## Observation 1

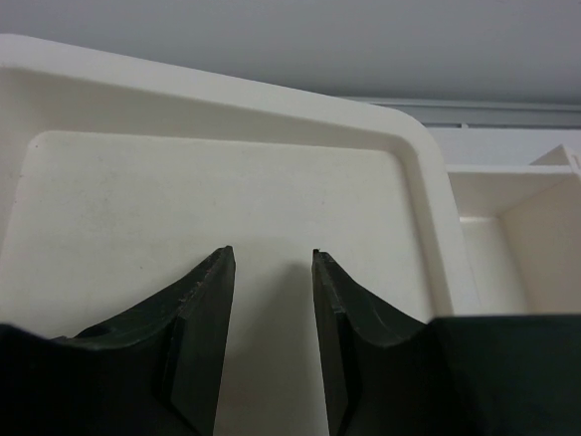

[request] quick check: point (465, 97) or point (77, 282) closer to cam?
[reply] In this photo, of point (465, 97) and point (77, 282), the one closer to the camera is point (77, 282).
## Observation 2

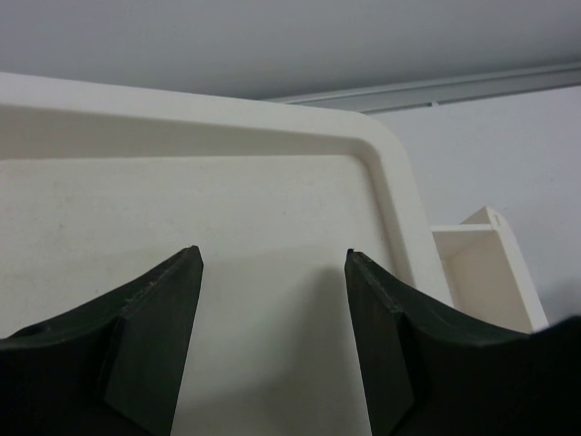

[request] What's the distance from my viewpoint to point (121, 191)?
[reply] The image puts point (121, 191) at a depth of 16.4 cm.
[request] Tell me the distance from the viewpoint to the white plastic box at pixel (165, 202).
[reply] In this image, the depth of the white plastic box at pixel (165, 202) is roughly 16.6 cm.
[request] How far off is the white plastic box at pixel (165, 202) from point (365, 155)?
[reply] The direct distance between point (365, 155) and the white plastic box at pixel (165, 202) works out to 9.5 cm.
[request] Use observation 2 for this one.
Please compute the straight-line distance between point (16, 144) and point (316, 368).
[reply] Measured in 3D, the distance from point (16, 144) to point (316, 368) is 14.9 cm.
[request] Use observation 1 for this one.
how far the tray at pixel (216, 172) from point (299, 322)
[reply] The distance from the tray at pixel (216, 172) to point (299, 322) is 7.3 cm.
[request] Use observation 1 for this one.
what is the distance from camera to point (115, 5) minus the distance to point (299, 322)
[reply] The distance from the camera to point (115, 5) exceeds that to point (299, 322) by 19.9 cm.
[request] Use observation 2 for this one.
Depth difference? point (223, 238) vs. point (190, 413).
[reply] The depth of point (223, 238) minus the depth of point (190, 413) comes out to 2.7 cm.
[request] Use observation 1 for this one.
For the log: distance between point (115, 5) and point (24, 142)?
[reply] The distance of point (115, 5) from point (24, 142) is about 26.9 cm.
